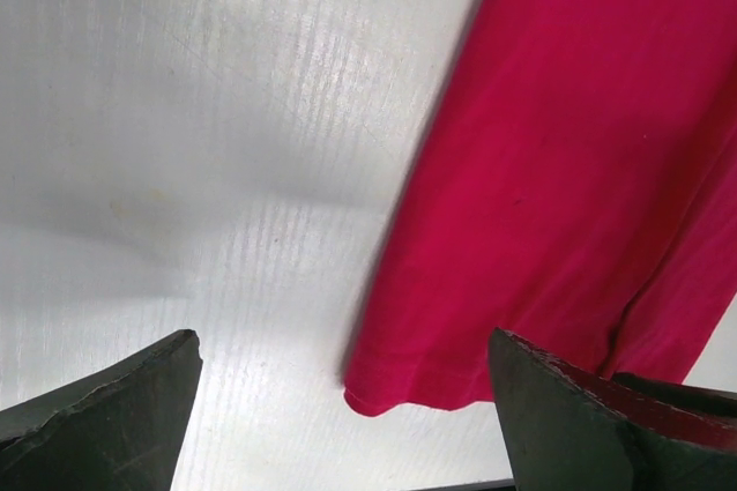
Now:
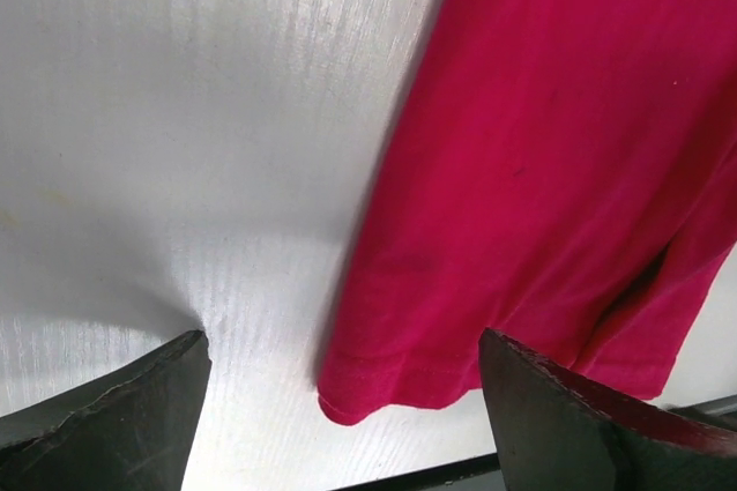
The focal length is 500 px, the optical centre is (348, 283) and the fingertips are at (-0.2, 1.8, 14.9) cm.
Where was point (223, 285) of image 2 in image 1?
[270, 282]
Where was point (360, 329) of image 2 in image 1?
[385, 327]
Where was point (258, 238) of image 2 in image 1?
[301, 242]
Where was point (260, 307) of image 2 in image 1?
[299, 304]
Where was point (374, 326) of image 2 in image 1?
[397, 325]
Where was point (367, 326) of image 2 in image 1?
[391, 324]
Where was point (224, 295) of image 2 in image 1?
[270, 291]
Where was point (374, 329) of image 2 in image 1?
[397, 328]
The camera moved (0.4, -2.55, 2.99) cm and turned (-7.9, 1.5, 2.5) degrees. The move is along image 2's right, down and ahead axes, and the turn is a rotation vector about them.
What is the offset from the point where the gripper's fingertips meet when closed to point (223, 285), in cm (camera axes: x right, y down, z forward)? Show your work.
Match in image 1: (270, 282)
Lens distortion: small
Without the rotation = (270, 282) rotated by (7.9, -1.5, -2.5) degrees = (254, 216)
Shift in y = 216 - 285 = -69 px
Pixels from centre = 216 - 283 = -67 px
Depth = (focal length * move down - pixels from centre * move ahead) / shift = (500 * (-2.55) - (-67) * 2.99) / (-69) = (-1275 - (-200.33)) / (-69) = -1074.67 / (-69) = 15.6 cm
Right of the camera = (x - centre x) * depth / focal length = (223 - 348) * 15.6 / 500 = -3.9 cm
Down from the camera = (y - centre y) * depth / focal length = (285 - 283) * 15.6 / 500 = 0.1 cm
Offset = (right, down, depth) - fingertips = (-3.9, 0.1, 15.6) - (-0.2, 1.8, 14.9) = (-3.7, -1.7, 0.7) cm
Would the fingertips close on that exact spot? no
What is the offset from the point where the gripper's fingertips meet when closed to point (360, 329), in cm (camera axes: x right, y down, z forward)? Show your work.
Match in image 1: (385, 327)
Lens distortion: small
Without the rotation = (385, 327) rotated by (7.9, -1.5, -2.5) degrees = (372, 257)
Shift in y = 257 - 329 = -72 px
Pixels from centre = 257 - 283 = -26 px
Depth = (focal length * move down - pixels from centre * move ahead) / shift = (500 * (-2.55) - (-26) * 2.99) / (-72) = (-1275 - (-77.74)) / (-72) = -1197.26 / (-72) = 16.6 cm
Right of the camera = (x - centre x) * depth / focal length = (360 - 348) * 16.6 / 500 = 0.4 cm
Down from the camera = (y - centre y) * depth / focal length = (329 - 283) * 16.6 / 500 = 1.5 cm
Offset = (right, down, depth) - fingertips = (0.4, 1.5, 16.6) - (-0.2, 1.8, 14.9) = (0.6, -0.3, 1.7) cm
Would the fingertips close on that exact spot? maybe
